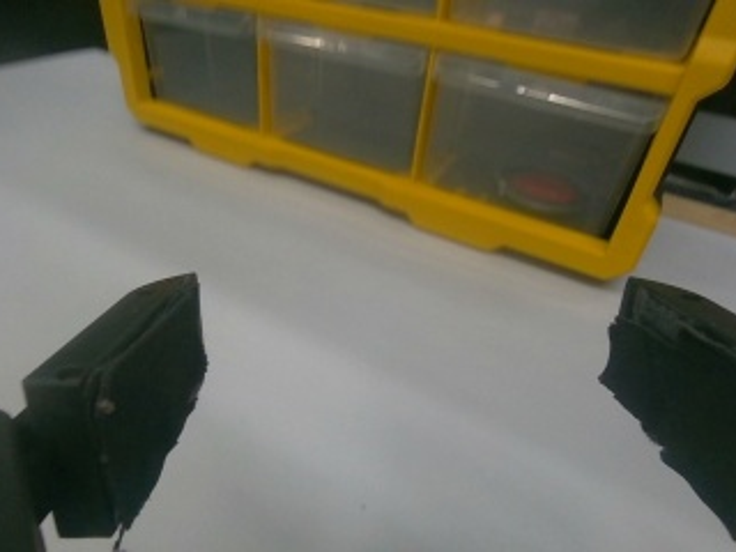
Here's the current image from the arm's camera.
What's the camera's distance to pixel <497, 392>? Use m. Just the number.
0.223
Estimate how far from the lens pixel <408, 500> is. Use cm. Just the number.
17.9
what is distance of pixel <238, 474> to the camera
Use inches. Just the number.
7.1
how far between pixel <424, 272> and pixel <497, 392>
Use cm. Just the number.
9.0
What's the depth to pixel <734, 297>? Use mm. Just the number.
296
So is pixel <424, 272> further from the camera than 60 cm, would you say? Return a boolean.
false
